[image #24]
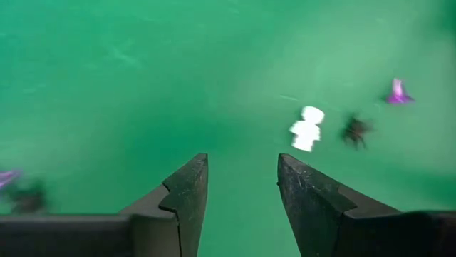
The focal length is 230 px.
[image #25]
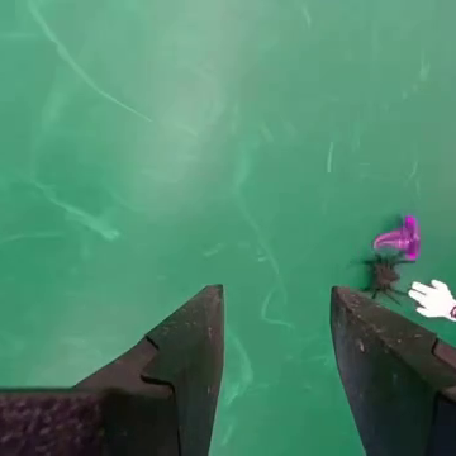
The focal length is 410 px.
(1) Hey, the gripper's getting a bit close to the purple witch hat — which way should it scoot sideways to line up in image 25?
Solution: right
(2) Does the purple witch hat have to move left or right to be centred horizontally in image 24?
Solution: left
